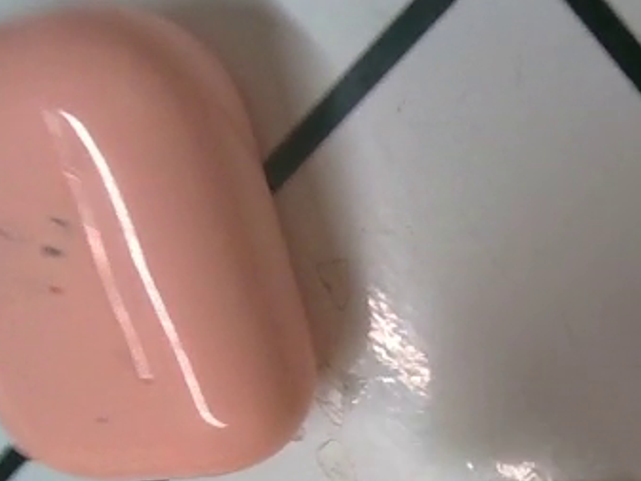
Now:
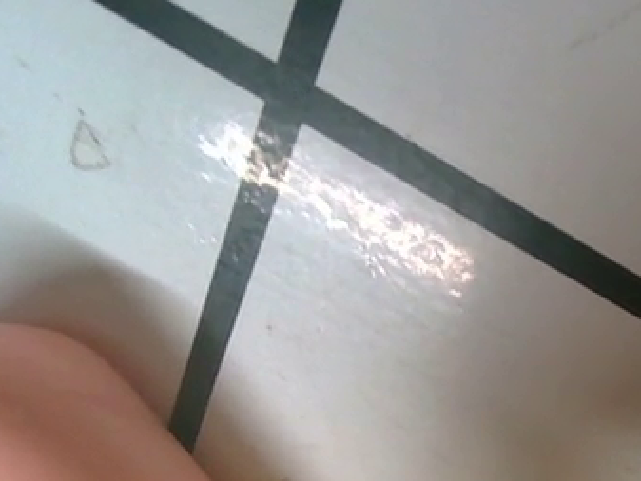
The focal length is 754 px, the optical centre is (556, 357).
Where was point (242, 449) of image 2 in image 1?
[313, 218]
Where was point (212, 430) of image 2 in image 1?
[292, 192]
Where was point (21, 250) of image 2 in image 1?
out of view
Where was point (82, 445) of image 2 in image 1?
[203, 147]
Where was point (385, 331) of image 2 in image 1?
[500, 141]
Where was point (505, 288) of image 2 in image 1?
[617, 132]
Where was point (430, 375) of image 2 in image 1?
[522, 191]
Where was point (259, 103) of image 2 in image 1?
out of view
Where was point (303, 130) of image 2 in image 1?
out of view
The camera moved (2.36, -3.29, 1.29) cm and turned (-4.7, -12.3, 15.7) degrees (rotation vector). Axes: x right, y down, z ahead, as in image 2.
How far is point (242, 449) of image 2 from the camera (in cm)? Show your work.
Same point in image 1: (313, 218)
Lens distortion: small
Without the rotation = (313, 218) rotated by (4.7, 12.3, -15.7) degrees = (443, 209)
Shift in y = 209 - 449 = -240 px
Pixels from centre = 209 - 357 = -148 px
Depth = (focal length * move down - pixels from centre * move ahead) / shift = (754 * (-3.29) - (-148) * 1.29) / (-240) = (-2480.66 - (-190.92)) / (-240) = -2289.74 / (-240) = 9.5 cm
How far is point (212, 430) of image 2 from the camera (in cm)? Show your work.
Same point in image 1: (292, 192)
Lens distortion: small
Without the rotation = (292, 192) rotated by (4.7, 12.3, -15.7) degrees = (418, 191)
Shift in y = 191 - 430 = -239 px
Pixels from centre = 191 - 357 = -166 px
Depth = (focal length * move down - pixels from centre * move ahead) / shift = (754 * (-3.29) - (-166) * 1.29) / (-239) = (-2480.66 - (-214.14)) / (-239) = -2266.52 / (-239) = 9.5 cm
